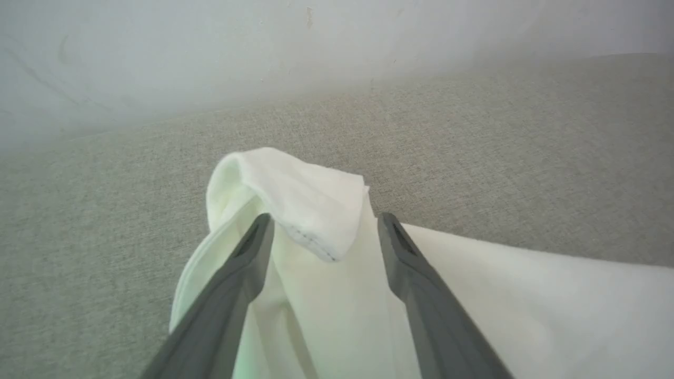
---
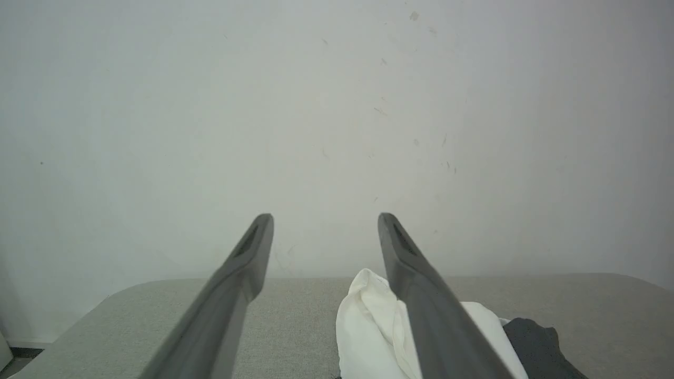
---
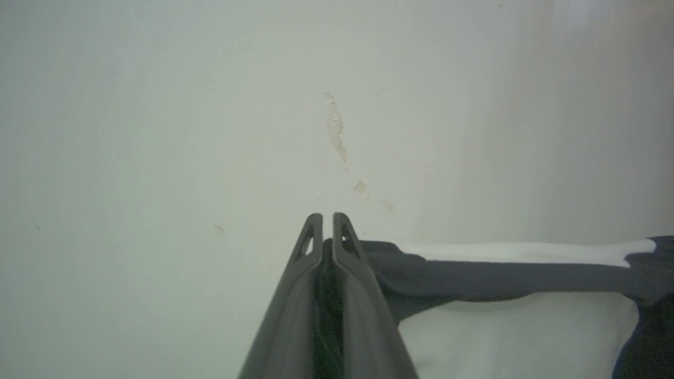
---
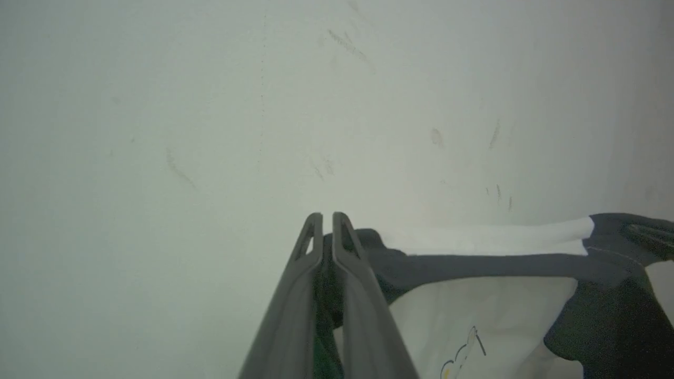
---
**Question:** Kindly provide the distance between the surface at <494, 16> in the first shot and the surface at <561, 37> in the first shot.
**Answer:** 14.5cm

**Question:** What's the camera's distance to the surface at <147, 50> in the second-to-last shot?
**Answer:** 31.2cm

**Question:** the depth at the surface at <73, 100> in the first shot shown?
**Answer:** 26.3cm

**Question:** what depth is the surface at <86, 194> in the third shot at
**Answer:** 28.7cm

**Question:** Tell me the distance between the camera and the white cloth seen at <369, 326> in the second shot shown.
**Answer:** 35.3cm

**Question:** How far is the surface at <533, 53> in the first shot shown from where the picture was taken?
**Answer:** 36.9cm

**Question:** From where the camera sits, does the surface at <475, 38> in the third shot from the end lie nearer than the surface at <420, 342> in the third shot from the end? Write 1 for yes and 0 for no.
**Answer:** 0

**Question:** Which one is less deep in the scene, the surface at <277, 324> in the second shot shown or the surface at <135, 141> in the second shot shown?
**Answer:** the surface at <277, 324> in the second shot shown

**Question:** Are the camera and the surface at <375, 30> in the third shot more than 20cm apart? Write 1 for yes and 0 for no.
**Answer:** 1

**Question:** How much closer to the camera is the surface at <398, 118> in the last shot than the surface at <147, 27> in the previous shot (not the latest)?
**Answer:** 11.1cm

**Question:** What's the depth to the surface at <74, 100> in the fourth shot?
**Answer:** 15.4cm

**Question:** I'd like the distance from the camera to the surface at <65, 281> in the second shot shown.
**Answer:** 63.3cm

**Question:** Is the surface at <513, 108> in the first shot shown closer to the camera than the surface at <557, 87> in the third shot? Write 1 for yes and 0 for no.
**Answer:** 1

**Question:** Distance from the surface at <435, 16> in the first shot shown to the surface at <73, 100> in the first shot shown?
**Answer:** 40.3cm

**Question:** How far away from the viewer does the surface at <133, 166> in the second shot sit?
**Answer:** 56.8cm

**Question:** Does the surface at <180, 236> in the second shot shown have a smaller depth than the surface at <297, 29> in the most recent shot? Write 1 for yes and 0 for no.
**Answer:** 0

